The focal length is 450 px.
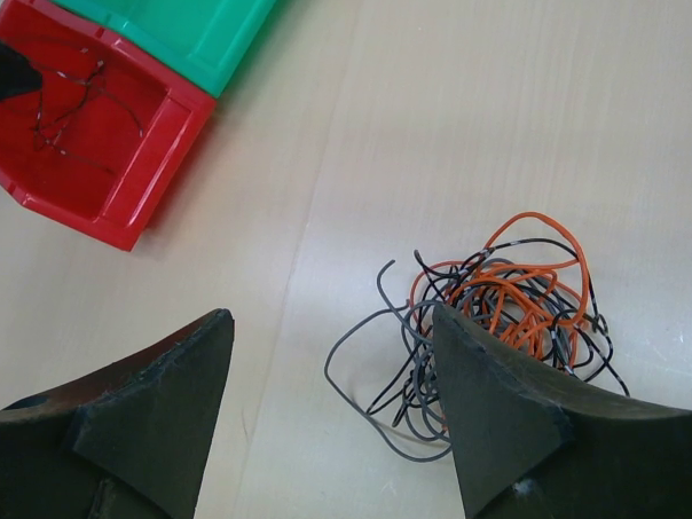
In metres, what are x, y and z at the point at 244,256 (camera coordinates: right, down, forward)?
(-0.067, -0.002, 0.299)

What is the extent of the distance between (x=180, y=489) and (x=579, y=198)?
21.8 cm

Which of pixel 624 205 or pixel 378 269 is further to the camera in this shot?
pixel 378 269

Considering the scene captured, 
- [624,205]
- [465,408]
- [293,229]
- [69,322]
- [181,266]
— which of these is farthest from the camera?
[69,322]

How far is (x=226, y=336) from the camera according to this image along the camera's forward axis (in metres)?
0.14

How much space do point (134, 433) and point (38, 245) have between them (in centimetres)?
37.7

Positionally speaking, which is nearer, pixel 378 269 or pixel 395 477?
pixel 395 477

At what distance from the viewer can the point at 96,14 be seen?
282mm

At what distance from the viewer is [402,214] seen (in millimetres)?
263

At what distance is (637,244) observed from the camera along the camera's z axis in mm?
215

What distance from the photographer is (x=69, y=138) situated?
1.282ft

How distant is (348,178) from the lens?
0.28 metres

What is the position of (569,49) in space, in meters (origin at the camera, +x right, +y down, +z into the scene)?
(0.123, -0.115, 0.245)

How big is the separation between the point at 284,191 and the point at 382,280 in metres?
0.09

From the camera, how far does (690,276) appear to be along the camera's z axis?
0.670ft

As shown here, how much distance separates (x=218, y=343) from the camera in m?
0.13

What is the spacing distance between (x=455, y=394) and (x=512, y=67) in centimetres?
21.0

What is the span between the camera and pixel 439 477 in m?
0.23

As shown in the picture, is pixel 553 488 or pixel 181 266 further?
pixel 181 266

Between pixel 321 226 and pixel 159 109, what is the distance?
130 millimetres

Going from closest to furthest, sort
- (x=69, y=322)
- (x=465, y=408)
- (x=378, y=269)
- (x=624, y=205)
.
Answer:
1. (x=465, y=408)
2. (x=624, y=205)
3. (x=378, y=269)
4. (x=69, y=322)

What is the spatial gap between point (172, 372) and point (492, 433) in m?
0.07

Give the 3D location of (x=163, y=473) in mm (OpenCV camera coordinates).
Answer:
(-38, 44, 93)
